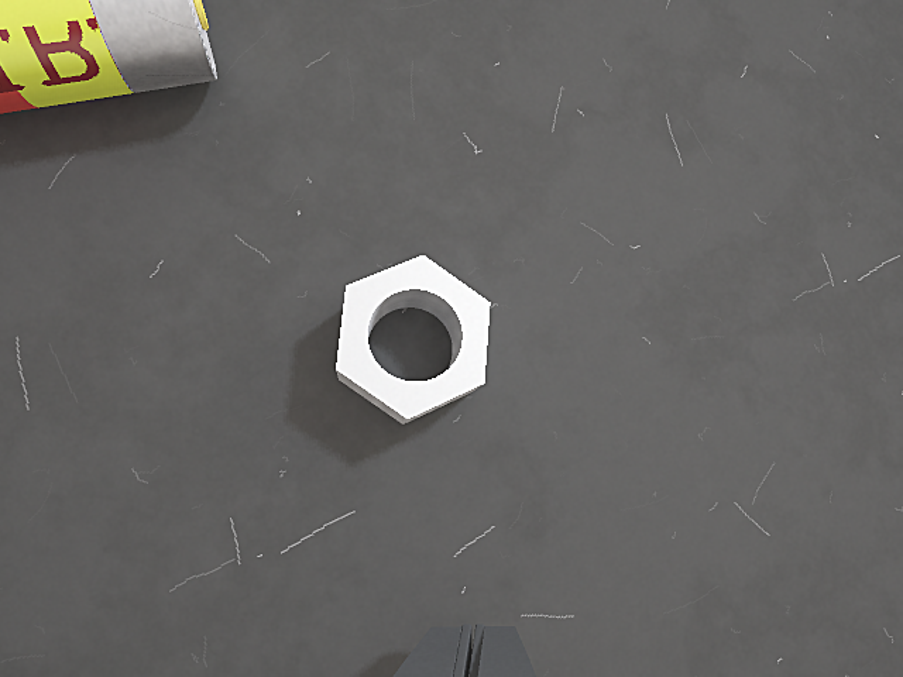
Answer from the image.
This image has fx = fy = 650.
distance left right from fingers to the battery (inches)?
left 3.4

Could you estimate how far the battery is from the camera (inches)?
5.1

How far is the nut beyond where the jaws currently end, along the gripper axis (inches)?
0.5

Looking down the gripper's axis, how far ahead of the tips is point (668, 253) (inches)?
1.7

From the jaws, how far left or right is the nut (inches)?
left 0.4

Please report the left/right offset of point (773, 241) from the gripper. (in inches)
right 3.3

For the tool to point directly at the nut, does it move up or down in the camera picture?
up

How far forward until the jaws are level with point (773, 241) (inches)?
2.0

